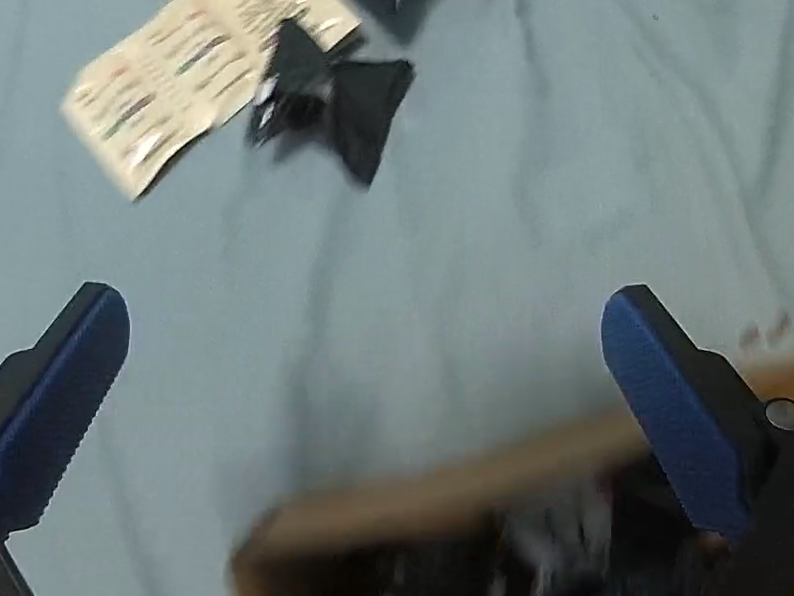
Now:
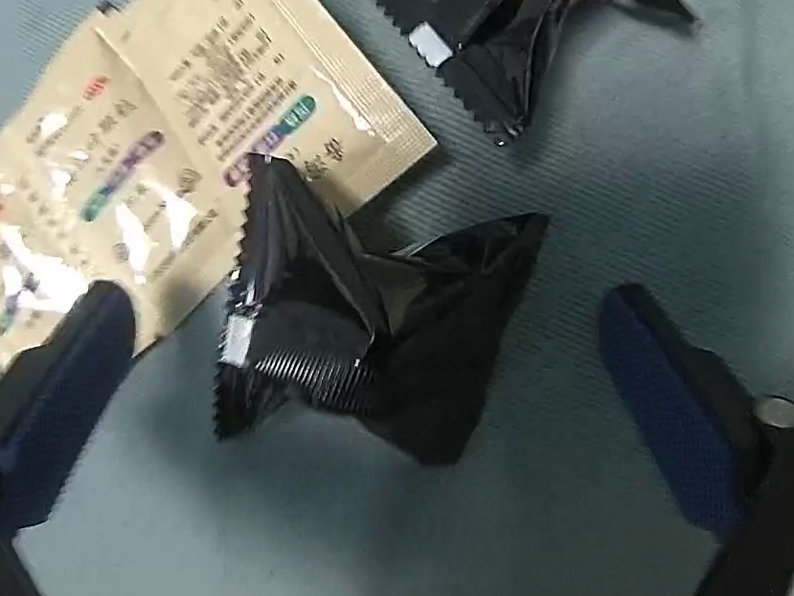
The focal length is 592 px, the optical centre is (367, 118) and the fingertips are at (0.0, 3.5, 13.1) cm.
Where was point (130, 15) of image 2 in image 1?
out of view
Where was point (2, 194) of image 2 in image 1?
[125, 65]
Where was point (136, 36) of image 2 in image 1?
out of view
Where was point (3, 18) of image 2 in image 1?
out of view
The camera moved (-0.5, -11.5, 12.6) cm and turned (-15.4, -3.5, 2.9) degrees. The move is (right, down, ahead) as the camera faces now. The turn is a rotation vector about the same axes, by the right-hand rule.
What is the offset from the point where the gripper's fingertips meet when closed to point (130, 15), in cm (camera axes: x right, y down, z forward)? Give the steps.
Match in image 1: out of view, so can't triangulate
Depth ≈ 14.1 cm
Right of the camera ≈ -6.0 cm
Down from the camera ≈ -2.6 cm
Offset = (right, down, depth) - fingertips = (-6.0, -2.6, 14.1) - (0.0, 3.5, 13.1) = (-6.0, -6.1, 1.0) cm
Between the fingers? no
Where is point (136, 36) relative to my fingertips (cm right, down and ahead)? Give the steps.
Match in image 1: out of view, so can't triangulate
Depth ≈ 13.9 cm
Right of the camera ≈ -5.8 cm
Down from the camera ≈ -2.0 cm
Offset = (right, down, depth) - fingertips = (-5.8, -2.0, 13.9) - (0.0, 3.5, 13.1) = (-5.8, -5.5, 0.8) cm
Between the fingers? no
